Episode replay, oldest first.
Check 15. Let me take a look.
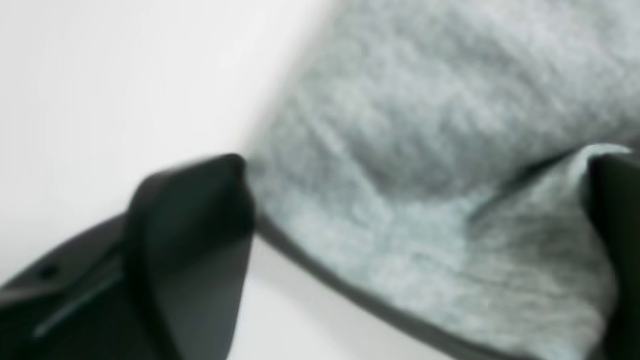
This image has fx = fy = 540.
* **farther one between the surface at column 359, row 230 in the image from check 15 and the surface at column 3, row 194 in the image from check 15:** the surface at column 3, row 194 in the image from check 15
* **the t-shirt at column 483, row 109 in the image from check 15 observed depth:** 10 cm
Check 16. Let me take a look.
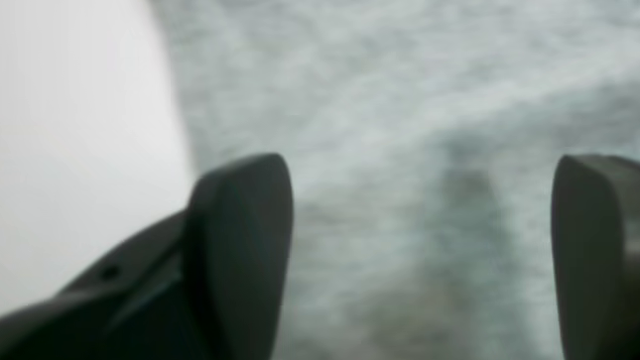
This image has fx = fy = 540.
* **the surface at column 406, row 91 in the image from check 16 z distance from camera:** 17 cm
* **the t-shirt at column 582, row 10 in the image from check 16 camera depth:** 15 cm
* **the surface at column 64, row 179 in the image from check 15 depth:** 14 cm
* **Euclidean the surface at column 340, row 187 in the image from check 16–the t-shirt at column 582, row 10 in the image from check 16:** 9 cm
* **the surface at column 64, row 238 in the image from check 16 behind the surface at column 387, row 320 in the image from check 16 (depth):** 7 cm
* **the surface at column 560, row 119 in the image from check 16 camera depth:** 15 cm
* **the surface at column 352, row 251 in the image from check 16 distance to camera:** 16 cm
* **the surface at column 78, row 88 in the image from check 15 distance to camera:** 15 cm
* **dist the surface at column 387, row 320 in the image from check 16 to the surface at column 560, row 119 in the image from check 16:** 8 cm
